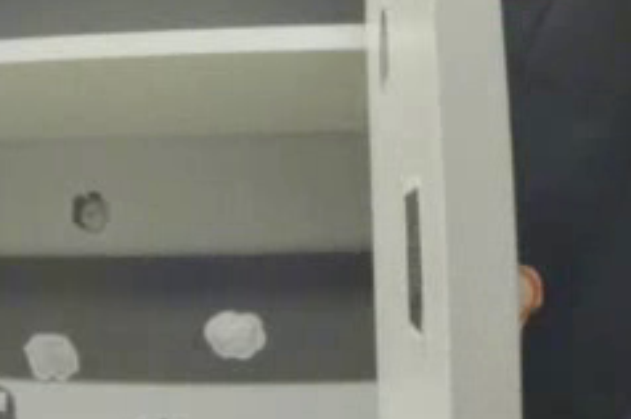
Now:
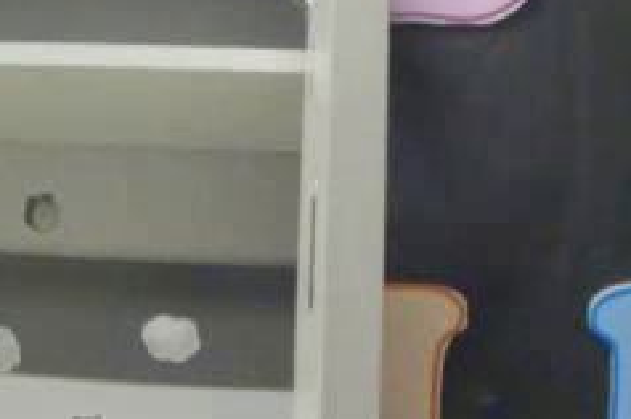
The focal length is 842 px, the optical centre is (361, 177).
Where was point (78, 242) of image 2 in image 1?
[130, 240]
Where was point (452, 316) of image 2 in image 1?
[526, 294]
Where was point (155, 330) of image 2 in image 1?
[218, 327]
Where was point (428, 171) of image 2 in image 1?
hidden
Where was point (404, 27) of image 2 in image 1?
out of view
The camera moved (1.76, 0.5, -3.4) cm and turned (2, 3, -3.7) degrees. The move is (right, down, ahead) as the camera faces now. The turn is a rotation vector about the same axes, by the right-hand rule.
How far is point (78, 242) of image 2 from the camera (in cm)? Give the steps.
Same point in image 1: (130, 240)
Lens distortion: too large to triangulate
Depth by eye ~ 74.5 cm
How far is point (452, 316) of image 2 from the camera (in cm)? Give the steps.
Same point in image 1: (526, 294)
Lens distortion: too large to triangulate
Depth by eye ~ 81.7 cm
